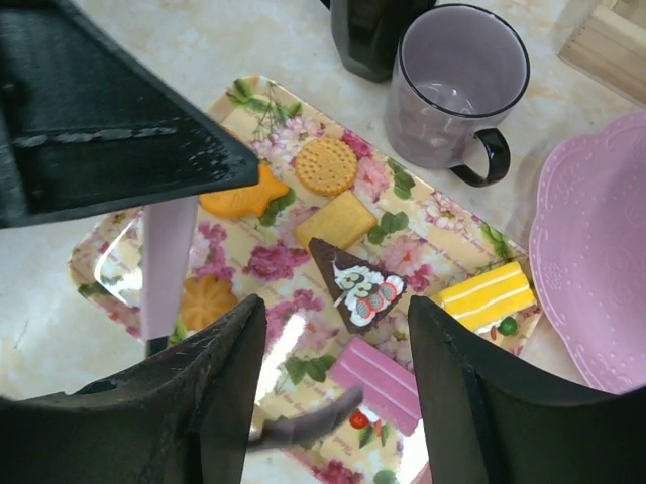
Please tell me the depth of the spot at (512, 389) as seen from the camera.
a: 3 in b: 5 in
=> a: 3 in
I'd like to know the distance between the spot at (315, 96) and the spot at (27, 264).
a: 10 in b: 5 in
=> a: 10 in
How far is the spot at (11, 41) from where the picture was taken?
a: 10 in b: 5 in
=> b: 5 in
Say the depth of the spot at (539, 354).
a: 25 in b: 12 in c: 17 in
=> b: 12 in
